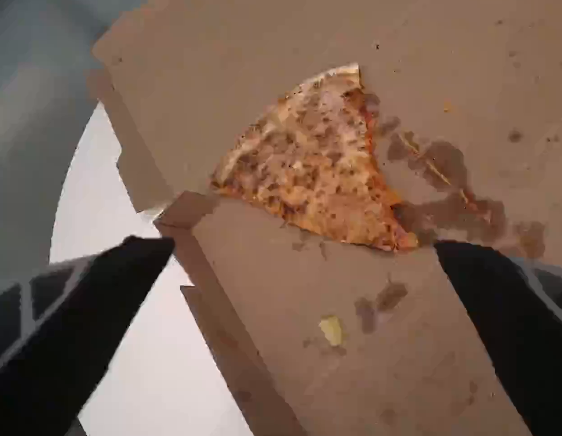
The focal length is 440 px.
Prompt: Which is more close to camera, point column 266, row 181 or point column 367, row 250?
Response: point column 367, row 250

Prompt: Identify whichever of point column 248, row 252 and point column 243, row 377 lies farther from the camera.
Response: point column 248, row 252

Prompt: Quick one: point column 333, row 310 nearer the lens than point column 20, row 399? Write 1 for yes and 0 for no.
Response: 0

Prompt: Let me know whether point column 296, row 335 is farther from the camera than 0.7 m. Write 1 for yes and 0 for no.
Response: 0

